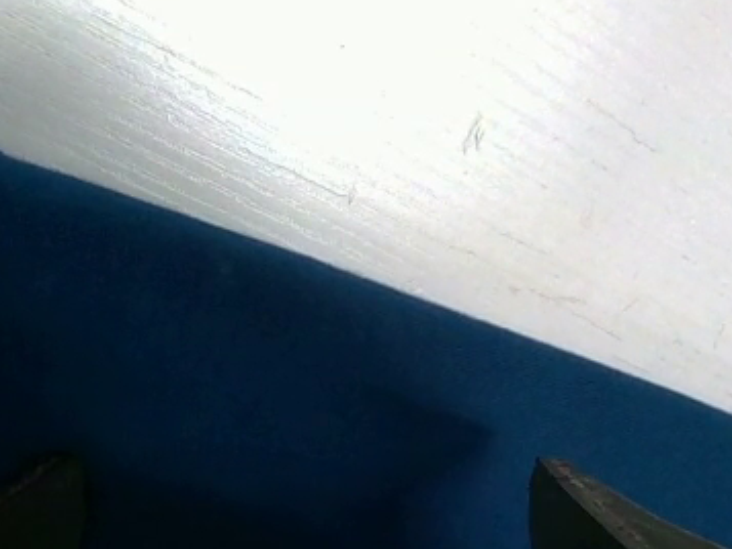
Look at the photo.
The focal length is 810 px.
Operator: Estimate the straight-line distance from the gripper tips to the cloth at (x=302, y=500).
Robot: ~0.4 in
